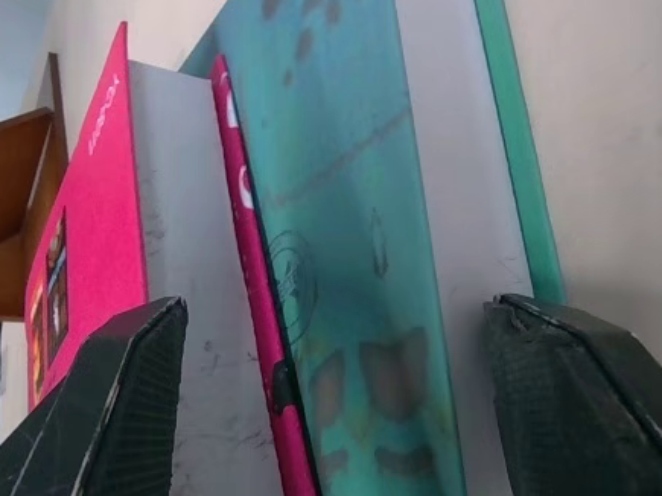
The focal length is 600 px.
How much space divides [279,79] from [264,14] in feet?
0.073

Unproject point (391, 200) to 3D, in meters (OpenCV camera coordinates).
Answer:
(0.010, -0.008, 0.101)

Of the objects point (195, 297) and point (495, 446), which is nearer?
point (495, 446)

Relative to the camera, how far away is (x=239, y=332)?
0.446 feet

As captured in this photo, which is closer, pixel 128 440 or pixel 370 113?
pixel 128 440

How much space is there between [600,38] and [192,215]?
0.301 ft

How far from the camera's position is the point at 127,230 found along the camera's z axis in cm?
13.9

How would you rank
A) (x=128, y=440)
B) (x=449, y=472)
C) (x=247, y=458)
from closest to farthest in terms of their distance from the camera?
(x=128, y=440) < (x=449, y=472) < (x=247, y=458)

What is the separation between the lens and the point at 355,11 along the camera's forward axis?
0.111 metres

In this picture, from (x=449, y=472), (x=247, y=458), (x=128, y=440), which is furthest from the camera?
(x=247, y=458)

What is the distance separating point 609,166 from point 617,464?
0.157ft

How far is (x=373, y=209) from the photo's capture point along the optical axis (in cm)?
10.5

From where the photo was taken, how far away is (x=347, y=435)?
0.363 feet

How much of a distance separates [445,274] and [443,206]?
11 mm

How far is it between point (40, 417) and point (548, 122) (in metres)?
0.088

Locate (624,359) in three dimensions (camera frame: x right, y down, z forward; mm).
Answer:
(34, 13, 72)

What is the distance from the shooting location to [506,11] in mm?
109

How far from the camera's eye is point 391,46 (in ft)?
0.333

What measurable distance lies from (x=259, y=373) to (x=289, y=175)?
0.045 m

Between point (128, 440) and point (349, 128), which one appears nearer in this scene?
point (128, 440)

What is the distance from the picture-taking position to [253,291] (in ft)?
0.458

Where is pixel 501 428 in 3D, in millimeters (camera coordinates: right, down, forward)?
(25, 27, 92)

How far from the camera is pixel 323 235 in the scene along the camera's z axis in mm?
119
